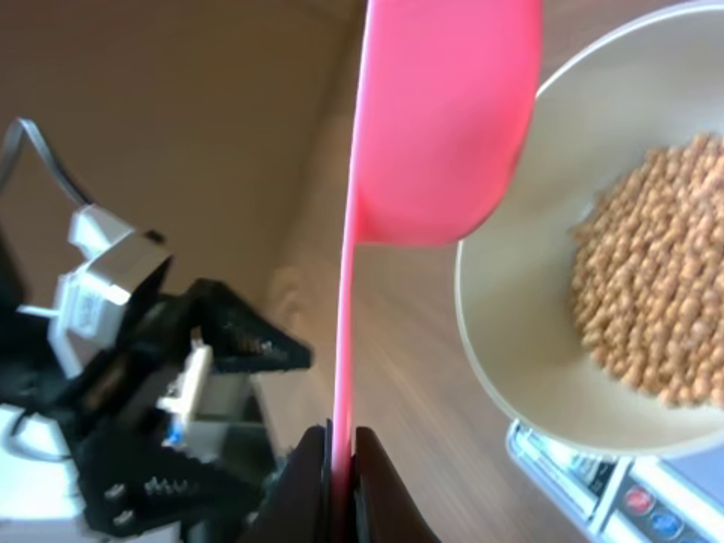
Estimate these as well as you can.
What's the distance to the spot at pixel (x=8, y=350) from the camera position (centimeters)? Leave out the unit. 25
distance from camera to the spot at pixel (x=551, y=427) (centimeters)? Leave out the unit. 20
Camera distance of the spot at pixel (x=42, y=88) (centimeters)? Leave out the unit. 77
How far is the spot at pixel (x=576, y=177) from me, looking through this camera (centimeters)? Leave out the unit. 26
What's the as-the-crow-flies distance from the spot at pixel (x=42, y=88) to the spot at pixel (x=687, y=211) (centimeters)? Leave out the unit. 91
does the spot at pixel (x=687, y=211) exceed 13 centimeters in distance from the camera Yes.
